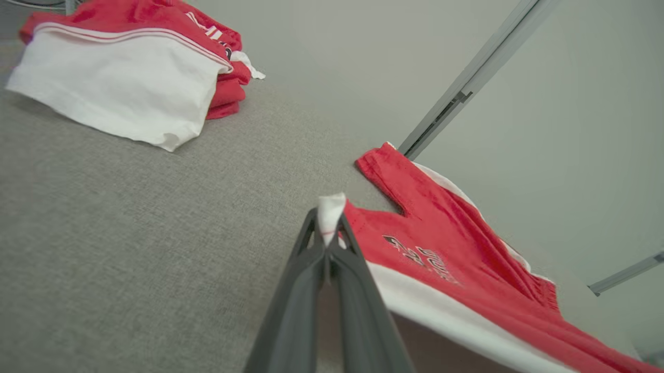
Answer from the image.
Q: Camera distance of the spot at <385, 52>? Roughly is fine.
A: 25 inches.
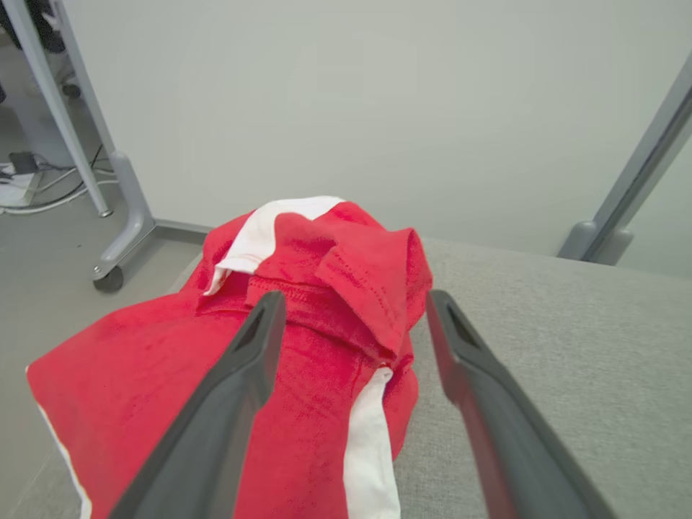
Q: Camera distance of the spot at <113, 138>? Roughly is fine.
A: 28 inches.
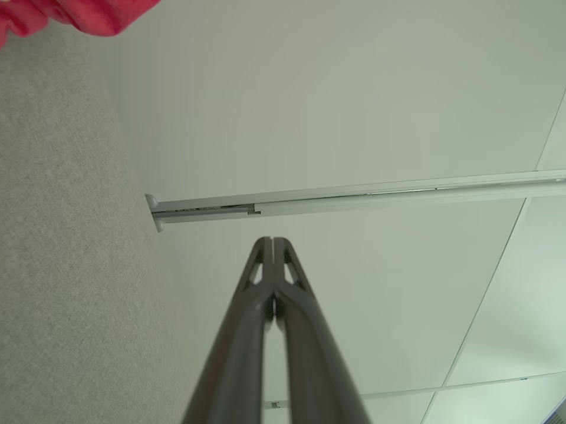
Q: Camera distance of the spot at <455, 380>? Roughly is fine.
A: 42 inches.
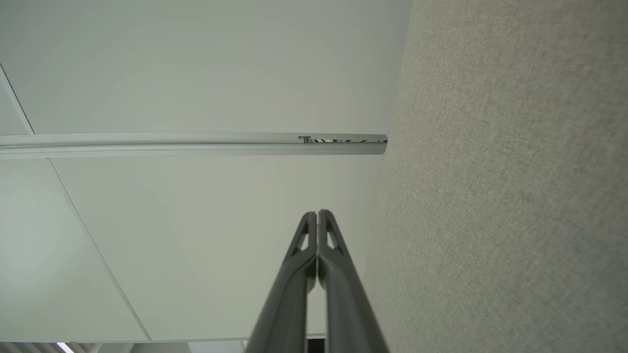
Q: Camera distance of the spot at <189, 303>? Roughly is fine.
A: 36 inches.
